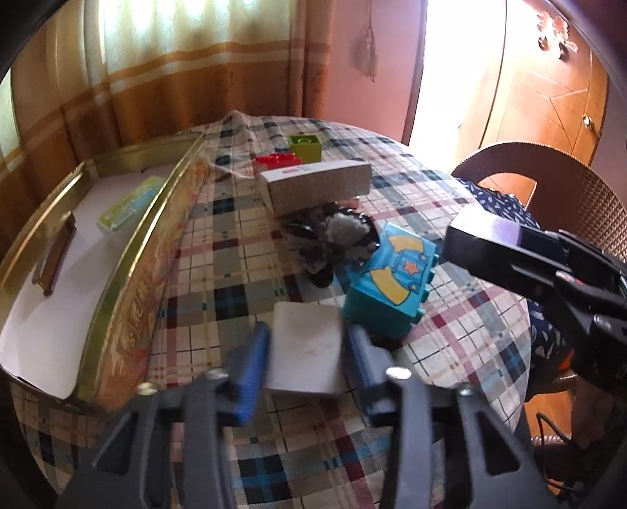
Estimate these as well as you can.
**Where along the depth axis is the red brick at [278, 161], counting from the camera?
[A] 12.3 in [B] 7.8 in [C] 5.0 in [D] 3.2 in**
B

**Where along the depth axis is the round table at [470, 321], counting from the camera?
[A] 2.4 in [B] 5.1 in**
B

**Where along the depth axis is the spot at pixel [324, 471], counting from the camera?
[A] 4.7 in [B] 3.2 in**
B

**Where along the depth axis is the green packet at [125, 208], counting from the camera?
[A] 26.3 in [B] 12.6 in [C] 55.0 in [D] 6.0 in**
D

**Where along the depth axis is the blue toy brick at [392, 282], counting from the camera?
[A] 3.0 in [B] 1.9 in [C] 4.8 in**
C

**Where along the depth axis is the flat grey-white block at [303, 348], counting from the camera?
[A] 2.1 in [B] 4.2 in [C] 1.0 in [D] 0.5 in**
B

